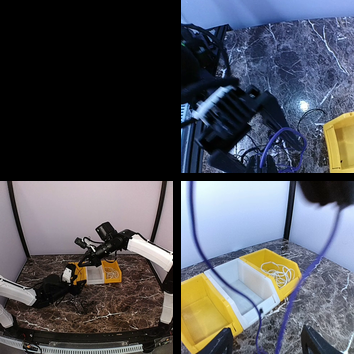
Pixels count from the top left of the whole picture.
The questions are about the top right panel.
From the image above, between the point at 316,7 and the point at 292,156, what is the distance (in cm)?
56.7

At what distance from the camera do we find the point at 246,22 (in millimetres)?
635

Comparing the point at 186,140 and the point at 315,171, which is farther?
the point at 186,140

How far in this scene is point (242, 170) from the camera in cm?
15.4

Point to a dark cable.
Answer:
(285, 128)

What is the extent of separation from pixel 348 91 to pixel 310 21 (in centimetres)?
32.3

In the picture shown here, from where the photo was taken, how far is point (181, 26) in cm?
21.1

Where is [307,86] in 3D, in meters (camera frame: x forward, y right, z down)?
(0.420, 0.111, -0.001)

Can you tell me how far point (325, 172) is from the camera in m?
0.298

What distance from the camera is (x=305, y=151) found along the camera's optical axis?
33.3 centimetres

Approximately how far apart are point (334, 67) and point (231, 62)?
339mm

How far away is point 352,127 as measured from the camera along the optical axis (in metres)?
0.335

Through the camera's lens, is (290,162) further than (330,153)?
Yes

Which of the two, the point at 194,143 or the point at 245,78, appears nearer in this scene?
the point at 194,143

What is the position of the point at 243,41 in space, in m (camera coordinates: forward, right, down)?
(0.564, -0.090, -0.173)

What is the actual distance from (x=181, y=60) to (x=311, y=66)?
38.0cm

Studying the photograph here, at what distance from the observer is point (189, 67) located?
0.160m

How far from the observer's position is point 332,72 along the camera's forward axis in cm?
42.6
